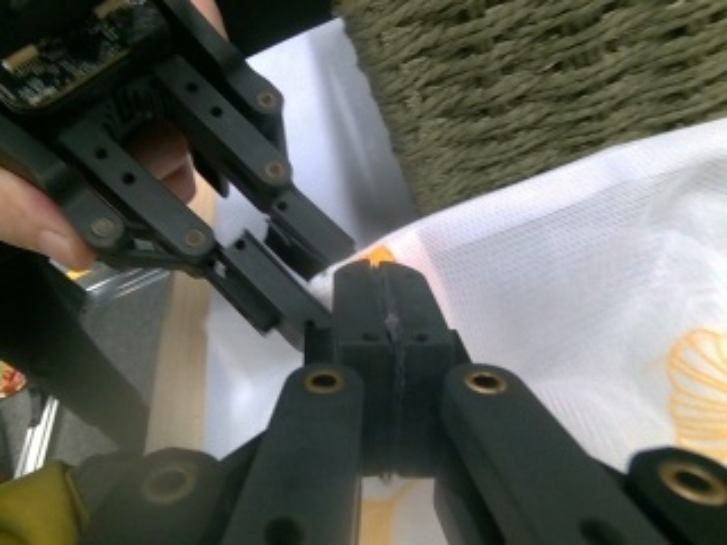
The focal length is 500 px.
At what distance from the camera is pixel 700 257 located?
0.398ft

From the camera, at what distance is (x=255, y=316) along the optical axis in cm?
12.9

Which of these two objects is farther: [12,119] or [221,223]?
[221,223]

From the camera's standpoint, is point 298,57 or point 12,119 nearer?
point 12,119

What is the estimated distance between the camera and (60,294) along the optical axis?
13.82 inches

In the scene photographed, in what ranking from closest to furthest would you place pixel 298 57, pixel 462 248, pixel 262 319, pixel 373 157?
1. pixel 462 248
2. pixel 262 319
3. pixel 373 157
4. pixel 298 57

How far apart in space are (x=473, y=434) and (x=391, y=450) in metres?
0.023

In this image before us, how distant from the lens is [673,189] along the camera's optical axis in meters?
0.116

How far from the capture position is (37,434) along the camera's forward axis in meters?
1.089

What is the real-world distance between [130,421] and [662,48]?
0.458 meters

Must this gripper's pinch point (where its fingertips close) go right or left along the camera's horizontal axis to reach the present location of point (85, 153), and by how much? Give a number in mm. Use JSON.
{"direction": "left", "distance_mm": 72}

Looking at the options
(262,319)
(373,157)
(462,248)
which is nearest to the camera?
(462,248)

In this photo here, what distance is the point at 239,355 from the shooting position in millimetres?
215

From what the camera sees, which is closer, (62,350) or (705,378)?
(705,378)

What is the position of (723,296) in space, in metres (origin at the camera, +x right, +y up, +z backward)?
(0.085, -0.006, -0.122)

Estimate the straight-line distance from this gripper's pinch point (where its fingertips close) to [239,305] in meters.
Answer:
0.039

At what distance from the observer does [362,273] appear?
9.5 cm

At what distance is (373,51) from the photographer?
0.133 m

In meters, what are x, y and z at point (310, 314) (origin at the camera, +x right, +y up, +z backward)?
(-0.013, -0.010, -0.121)

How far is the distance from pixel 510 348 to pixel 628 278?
0.032 meters

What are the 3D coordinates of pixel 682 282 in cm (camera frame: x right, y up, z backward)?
(7.5, -0.2, -12.1)

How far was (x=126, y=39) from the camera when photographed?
0.124m

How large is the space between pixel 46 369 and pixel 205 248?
1.083 feet

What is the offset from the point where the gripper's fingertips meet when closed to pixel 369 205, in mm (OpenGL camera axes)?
(1, 39, -126)

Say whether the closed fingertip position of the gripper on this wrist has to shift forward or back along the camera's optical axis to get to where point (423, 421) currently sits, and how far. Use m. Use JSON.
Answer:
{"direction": "back", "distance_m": 0.034}

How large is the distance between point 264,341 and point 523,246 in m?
0.136

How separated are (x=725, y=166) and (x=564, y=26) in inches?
2.18
